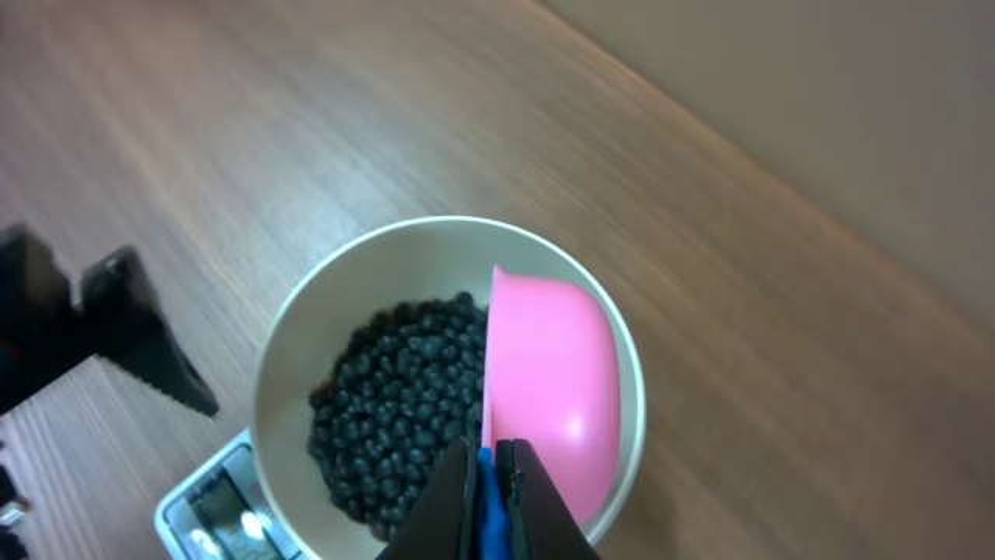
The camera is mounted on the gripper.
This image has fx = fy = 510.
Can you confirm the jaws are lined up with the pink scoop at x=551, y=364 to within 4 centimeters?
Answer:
Yes.
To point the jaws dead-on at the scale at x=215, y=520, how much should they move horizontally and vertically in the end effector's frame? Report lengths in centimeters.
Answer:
Left 14.7 centimeters; down 15.4 centimeters.
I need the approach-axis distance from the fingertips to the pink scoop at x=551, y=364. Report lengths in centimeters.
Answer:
2.9 centimeters.
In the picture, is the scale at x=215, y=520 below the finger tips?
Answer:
Yes.
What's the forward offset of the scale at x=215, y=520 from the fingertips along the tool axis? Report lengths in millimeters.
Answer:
113 millimeters.
